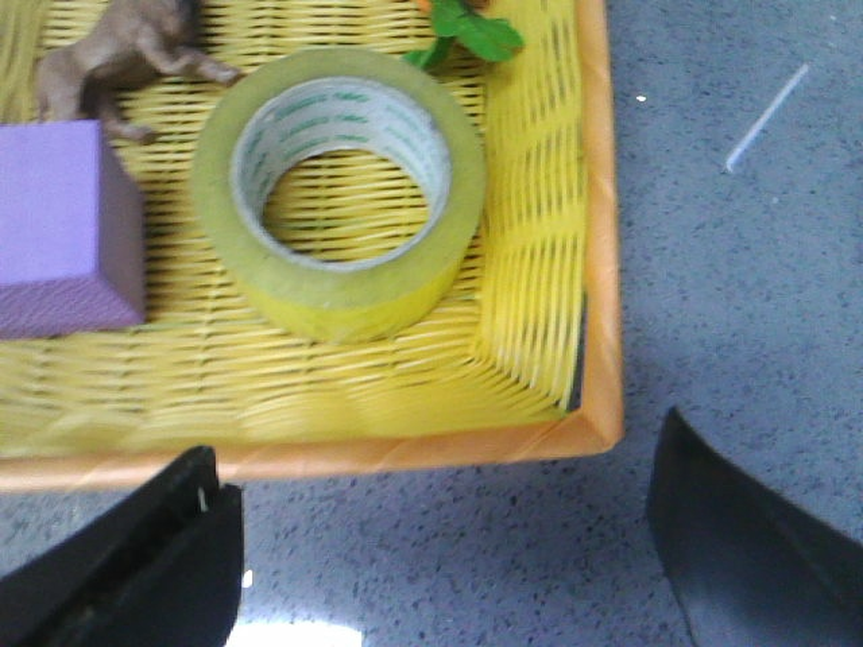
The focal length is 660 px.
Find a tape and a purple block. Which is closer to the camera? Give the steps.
Tape: pixel (313, 101), depth: about 27.5 cm
Purple block: pixel (70, 202), depth: about 23.4 cm
Depths: 23.4 < 27.5
Closer: purple block
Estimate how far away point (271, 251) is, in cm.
24.4
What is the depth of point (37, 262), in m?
0.226
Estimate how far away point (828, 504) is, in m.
0.284
